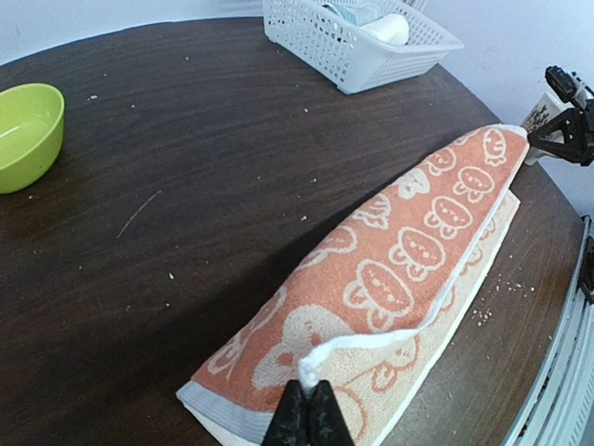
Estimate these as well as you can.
Q1. Determine whether pixel (471,22) or pixel (365,177) is closer to the camera.
Options: pixel (365,177) | pixel (471,22)
A1. pixel (365,177)

Q2. Along the viewing direction, how far away is pixel (551,85)?
Options: 17.5 cm | 32.6 cm
A2. 32.6 cm

Q3. What's the depth of pixel (199,229) in this frame?
Options: 82.0 cm | 54.1 cm | 35.7 cm | 23.5 cm
A3. 23.5 cm

Q4. What's the distance from my viewpoint to pixel (413,146)?
Options: 39.3 cm | 21.7 cm
A4. 39.3 cm

Q5. What is the depth value of pixel (367,391)?
Options: 20.5 cm | 63.8 cm | 36.2 cm
A5. 20.5 cm

Q6. Any idea how far pixel (365,177) is from pixel (551,85)?
Options: 33.8 cm | 66.5 cm | 17.2 cm
A6. 33.8 cm

Q7. Next, the distance between pixel (413,146) and pixel (367,391).
Options: 31.4 cm | 15.3 cm
A7. 31.4 cm

Q8. what is distance between pixel (199,229) and pixel (471,22)
Options: 81.8 cm | 132.6 cm | 215.2 cm
A8. 81.8 cm

